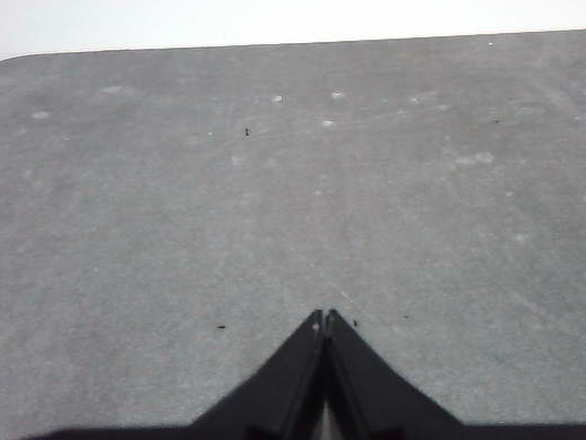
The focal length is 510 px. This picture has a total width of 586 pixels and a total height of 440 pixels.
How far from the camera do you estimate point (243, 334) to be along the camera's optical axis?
271 mm

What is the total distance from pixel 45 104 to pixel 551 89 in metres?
0.527

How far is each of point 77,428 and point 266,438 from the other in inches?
7.82

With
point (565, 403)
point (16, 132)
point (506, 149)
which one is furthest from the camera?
point (16, 132)

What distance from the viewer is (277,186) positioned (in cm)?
39.5

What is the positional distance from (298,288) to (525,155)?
241mm

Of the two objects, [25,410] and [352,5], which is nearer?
[25,410]

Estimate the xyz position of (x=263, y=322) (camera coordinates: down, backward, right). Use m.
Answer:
(0.055, -0.277, -0.016)

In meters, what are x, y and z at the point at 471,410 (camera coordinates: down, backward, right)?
(0.085, -0.225, 0.079)

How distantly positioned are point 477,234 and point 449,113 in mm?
198

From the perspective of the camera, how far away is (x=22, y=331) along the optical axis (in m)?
0.282

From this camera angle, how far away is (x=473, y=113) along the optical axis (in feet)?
1.601

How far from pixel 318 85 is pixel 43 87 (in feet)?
1.005

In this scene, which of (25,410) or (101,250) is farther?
(101,250)

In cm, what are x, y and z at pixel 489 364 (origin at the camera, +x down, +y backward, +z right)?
(7.0, -24.5, 9.5)

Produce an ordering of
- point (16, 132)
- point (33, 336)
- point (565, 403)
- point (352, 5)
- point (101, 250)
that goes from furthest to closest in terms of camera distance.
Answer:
point (352, 5)
point (16, 132)
point (101, 250)
point (33, 336)
point (565, 403)

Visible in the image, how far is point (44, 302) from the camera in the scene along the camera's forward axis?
301 millimetres

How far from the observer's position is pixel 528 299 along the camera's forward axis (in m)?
0.279

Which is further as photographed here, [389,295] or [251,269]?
[251,269]

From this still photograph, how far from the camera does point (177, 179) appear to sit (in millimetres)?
410

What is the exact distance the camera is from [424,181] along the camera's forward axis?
15.30 inches

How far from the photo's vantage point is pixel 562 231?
329 millimetres

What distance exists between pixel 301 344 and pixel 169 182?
0.319m
